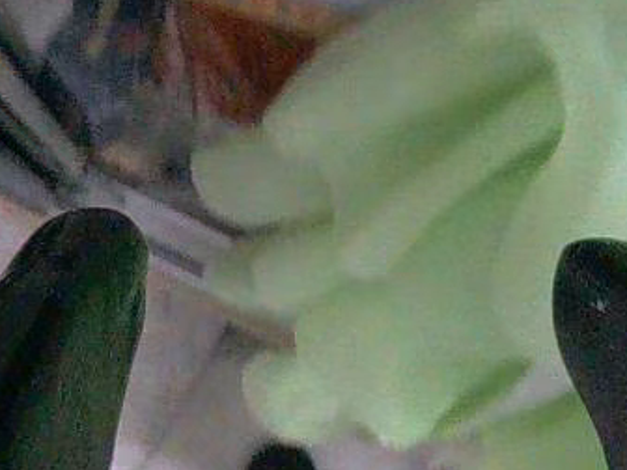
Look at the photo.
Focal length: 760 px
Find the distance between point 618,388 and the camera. Around 9.0cm
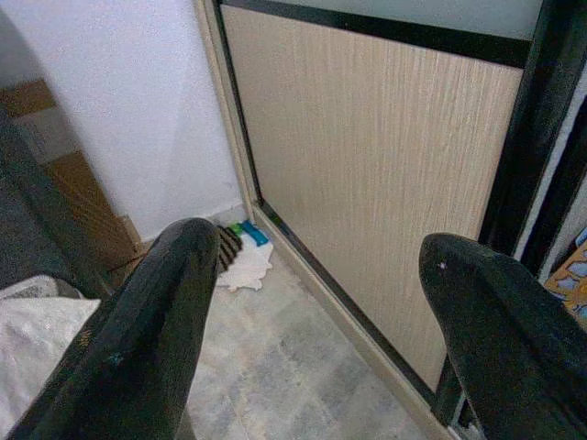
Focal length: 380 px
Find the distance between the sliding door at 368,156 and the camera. Around 52.3cm
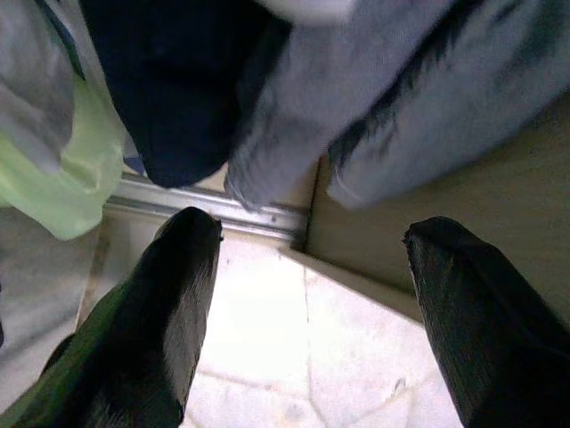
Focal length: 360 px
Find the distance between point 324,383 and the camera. Around 72.2cm
